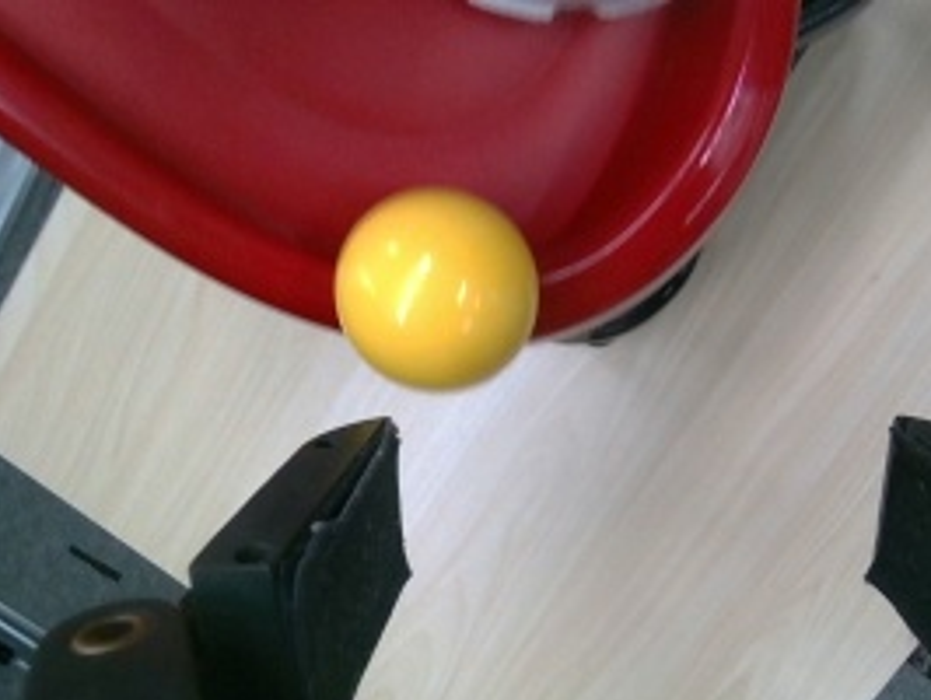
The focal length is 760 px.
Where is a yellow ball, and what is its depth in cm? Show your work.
Pixel: (435, 285)
Edges: (334, 290), (537, 290)
Size in pixels = 537 - 334 = 203 px
True size: about 3.0 cm
Depth = focal length * true size / size in pixels = 760 * 3.0 / 203 = 11.2 cm
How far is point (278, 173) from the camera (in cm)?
13.1
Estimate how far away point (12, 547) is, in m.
1.231
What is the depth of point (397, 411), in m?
0.472
